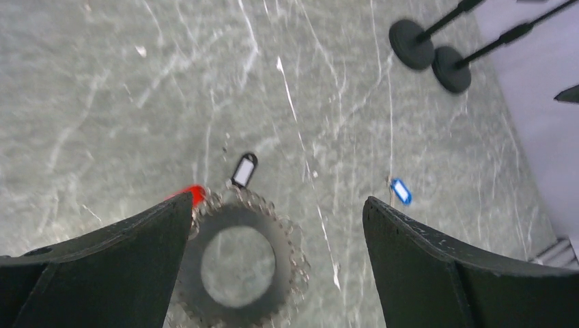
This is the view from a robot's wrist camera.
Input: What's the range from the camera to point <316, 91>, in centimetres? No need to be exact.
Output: It's roughly 44 cm from the lens.
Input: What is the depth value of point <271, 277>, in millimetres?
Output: Roughly 343 mm.
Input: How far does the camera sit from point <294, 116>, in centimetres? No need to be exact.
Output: About 41 cm from the camera.
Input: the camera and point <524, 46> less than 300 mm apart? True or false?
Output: false
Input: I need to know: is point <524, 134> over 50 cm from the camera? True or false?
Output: true
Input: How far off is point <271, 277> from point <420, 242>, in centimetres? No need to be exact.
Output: roughly 28 cm
